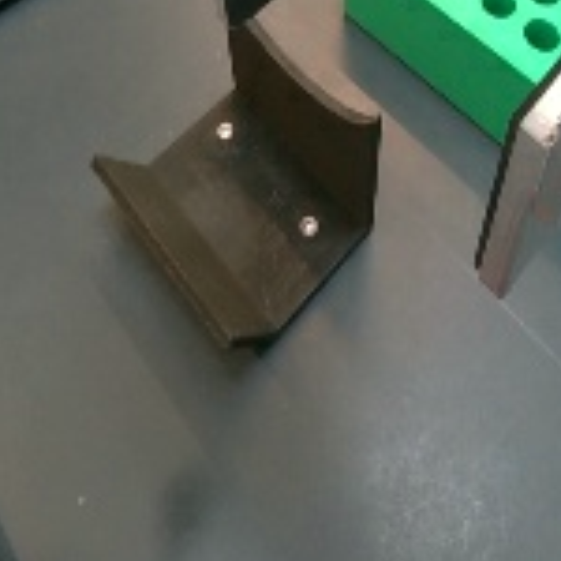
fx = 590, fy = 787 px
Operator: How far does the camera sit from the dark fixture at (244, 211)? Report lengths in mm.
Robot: 346 mm
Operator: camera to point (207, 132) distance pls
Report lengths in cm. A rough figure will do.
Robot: 37 cm
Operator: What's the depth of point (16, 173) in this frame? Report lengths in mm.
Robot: 377 mm
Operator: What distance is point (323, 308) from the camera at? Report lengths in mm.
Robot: 326 mm
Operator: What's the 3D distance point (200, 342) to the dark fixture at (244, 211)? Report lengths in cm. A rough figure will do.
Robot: 6 cm
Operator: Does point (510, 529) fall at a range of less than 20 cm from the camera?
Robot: Nope
